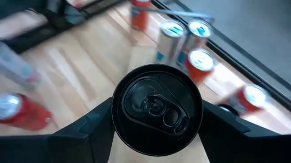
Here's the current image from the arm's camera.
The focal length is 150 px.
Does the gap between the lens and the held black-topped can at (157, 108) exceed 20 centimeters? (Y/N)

N

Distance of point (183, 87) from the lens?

That's 9.3 centimeters.

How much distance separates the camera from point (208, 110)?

Somewhere near 8.4 centimeters.

